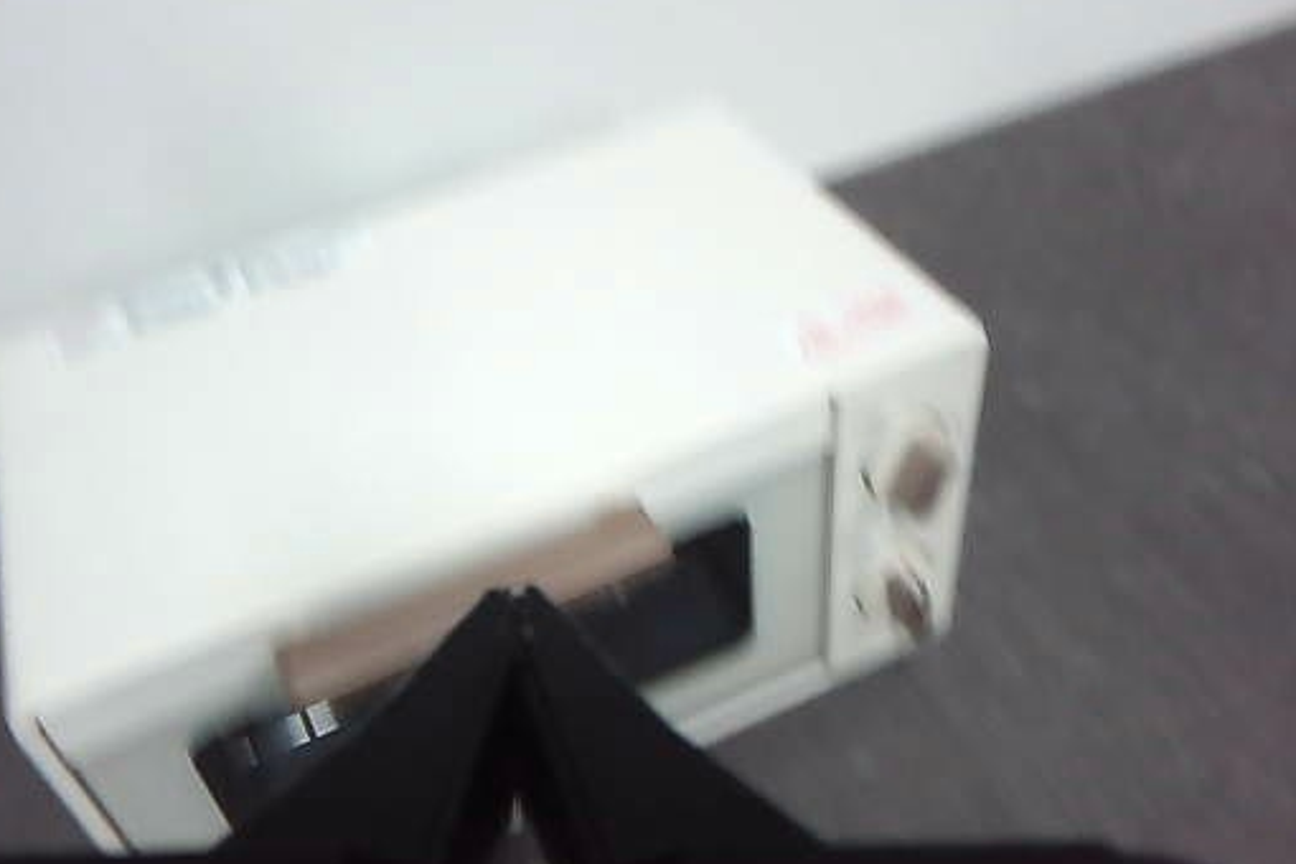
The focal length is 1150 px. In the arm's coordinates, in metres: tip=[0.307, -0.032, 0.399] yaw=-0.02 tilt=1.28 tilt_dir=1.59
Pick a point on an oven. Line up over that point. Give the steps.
Oven: at (471, 471)
Where the gripper would land: below the picture
Gap right in the picture ≈ -0.040 m
Gap up in the picture ≈ 0.224 m
Picture right, in the arm's axes = (cos(yaw), sin(yaw)) = (cos(-0.02), sin(-0.02)) = (1.000, -0.020)
Picture up, in the arm's axes = (-sin(yaw), cos(yaw)) = (0.020, 1.000)
Move = gap right * picture right + gap up * picture up = -0.040 * (1.000, -0.020) + 0.224 * (0.020, 1.000) = (-0.036, 0.225) m
Goal = tip + move = (0.307, -0.032) + (-0.036, 0.225) = (0.271, 0.193) m
Length of the move = sqrt((-0.036)^2 + 0.225^2) = 0.228 m
Already lined up (within 0.02 m)? 0.228 >= 0.02, so no
